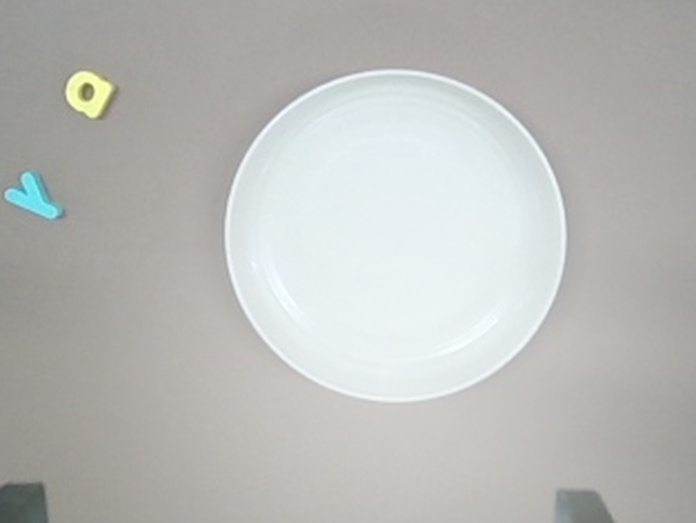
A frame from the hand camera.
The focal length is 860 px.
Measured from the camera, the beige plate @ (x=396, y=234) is 523mm away.
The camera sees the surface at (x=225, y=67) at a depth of 512mm.
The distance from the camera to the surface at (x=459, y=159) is 507mm.
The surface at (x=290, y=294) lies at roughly 536mm from the camera.
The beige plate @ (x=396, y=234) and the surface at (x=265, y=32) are 144mm apart.
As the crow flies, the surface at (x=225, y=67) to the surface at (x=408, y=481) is 287mm.
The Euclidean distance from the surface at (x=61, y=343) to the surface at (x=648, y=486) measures 388mm.
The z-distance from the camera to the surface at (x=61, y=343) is 567mm.
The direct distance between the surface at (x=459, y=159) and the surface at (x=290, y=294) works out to 133mm.
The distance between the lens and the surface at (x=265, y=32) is 505mm.
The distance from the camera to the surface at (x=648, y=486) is 554mm.
